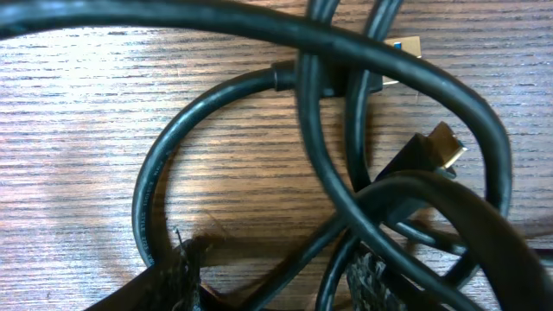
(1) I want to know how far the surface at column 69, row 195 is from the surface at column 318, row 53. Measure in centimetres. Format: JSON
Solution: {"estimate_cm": 8.9}
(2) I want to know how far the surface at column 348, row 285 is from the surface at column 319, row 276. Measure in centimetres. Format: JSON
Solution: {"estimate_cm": 1.1}
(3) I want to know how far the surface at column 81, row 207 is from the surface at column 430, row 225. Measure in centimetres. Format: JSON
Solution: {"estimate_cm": 11.5}
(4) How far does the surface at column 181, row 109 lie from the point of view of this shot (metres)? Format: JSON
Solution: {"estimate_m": 0.083}
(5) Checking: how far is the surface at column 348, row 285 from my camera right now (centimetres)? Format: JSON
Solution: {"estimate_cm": 10.0}
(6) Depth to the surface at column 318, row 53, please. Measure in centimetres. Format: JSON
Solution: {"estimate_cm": 6.4}
